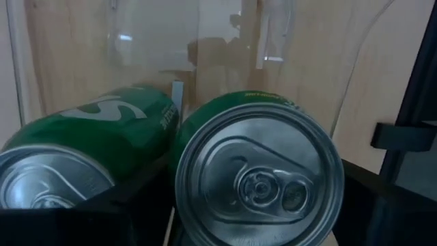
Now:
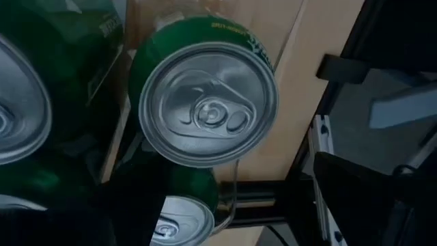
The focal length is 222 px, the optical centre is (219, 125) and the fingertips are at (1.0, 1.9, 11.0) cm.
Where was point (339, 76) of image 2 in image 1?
[398, 145]
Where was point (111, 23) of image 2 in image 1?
[169, 114]
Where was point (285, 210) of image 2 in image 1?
out of view
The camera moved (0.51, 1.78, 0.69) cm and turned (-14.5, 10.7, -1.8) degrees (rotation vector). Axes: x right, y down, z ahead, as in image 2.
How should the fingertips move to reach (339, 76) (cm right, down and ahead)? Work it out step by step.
Same point in image 1: (398, 145)
Lens distortion: small
Corrected for the turn = (398, 145) rotated by (14.5, -10.7, 1.8) degrees = (339, 94)
Parallax in y = 94 - 76 = 18 px
Pixels from centre = 94 - 125 = -31 px
Depth = (focal length × move down - pixels from centre × move ahead) / parallax = (222 × 1.78 - (-31) × 0.69) / 18 = (395.16 - (-21.39)) / 18 = 416.55 / 18 = 23.1 cm
Right of the camera ≈ 12.6 cm
Down from the camera ≈ -5.2 cm
Offset = (right, down, depth) - fingertips = (12.6, -5.2, 23.1) - (1.0, 1.9, 11.0) = (11.6, -7.1, 12.1) cm
Between the fingers? no
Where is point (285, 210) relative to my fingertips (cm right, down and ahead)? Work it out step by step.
Same point in image 1: out of view, so can't triangulate
Estimated depth ≈ 28.7 cm
Right of the camera = (x - centre x) × depth / focal length = (285 - 219) × 28.7 / 222 = 8.5 cm
Down from the camera = (y - centre y) × depth / focal length = (210 - 125) × 28.7 / 222 = 11.0 cm
Offset = (right, down, depth) - fingertips = (8.5, 11.0, 28.7) - (1.0, 1.9, 11.0) = (7.5, 9.1, 17.7) cm
Between the fingers? no
